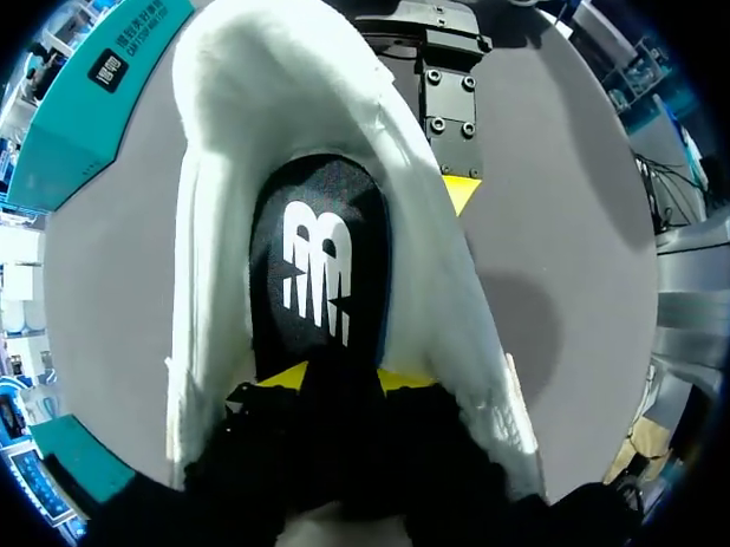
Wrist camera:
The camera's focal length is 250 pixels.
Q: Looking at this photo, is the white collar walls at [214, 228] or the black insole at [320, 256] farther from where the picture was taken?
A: Looks like the black insole.
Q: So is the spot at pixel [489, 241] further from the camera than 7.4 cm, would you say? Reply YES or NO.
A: YES
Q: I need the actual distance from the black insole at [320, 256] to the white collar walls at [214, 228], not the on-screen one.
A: Estimated: 4.8 cm.
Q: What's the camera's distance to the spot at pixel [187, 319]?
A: Roughly 5.5 cm.
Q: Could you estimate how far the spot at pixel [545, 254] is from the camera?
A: About 13.3 cm from the camera.
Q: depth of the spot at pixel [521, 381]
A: About 13.1 cm from the camera.
